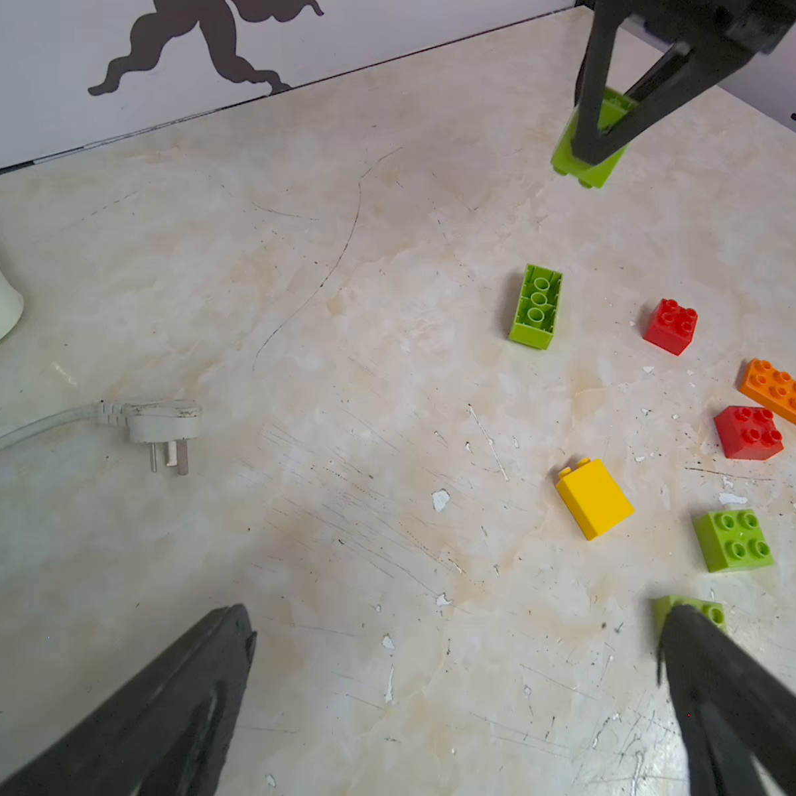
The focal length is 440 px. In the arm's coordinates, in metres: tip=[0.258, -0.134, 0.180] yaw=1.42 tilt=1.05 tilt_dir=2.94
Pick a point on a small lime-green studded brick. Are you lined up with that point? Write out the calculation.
Small lime-green studded brick: pixel (728, 532)
Going straight down, the gripper lands at: (419, 669)
Gap right in the image ≈ 0.189 m
Gap up in the image ≈ 0.068 m
Image right, in the arm's axes = (cos(yaw), sin(yaw)) = (cos(1.42), sin(1.42)) = (0.150, 0.989)
Image up, in the arm's axes = (-sin(yaw), cos(yaw)) = (-0.989, 0.150)
Move = gap right × image right + gap up × image up = 0.189 × (0.150, 0.989) + 0.068 × (-0.989, 0.150) = (-0.039, 0.197) m
Goal = tip + move = (0.258, -0.134) + (-0.039, 0.197) = (0.219, 0.063) m
Distance to move = √((-0.039)² + 0.197²) = 0.201 m
Lined up (within 0.02 m)? 0.201 ≥ 0.02, so no
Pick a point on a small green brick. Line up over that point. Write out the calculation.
Small green brick: pixel (542, 283)
Going straight down, the gripper lands at: (419, 669)
Gap right in the image ≈ 0.092 m
Gap up in the image ≈ 0.254 m
Image right, in the arm's axes = (cos(yaw), sin(yaw)) = (cos(1.42), sin(1.42)) = (0.150, 0.989)
Image up, in the arm's axes = (-sin(yaw), cos(yaw)) = (-0.989, 0.150)
Move = gap right × image right + gap up × image up = 0.092 × (0.150, 0.989) + 0.254 × (-0.989, 0.150) = (-0.237, 0.129) m
Goal = tip + move = (0.258, -0.134) + (-0.237, 0.129) = (0.021, -0.005) m
Distance to move = √((-0.237)² + 0.129²) = 0.270 m
Lined up to begin with (within 0.02 m)? 0.270 ≥ 0.02, so no
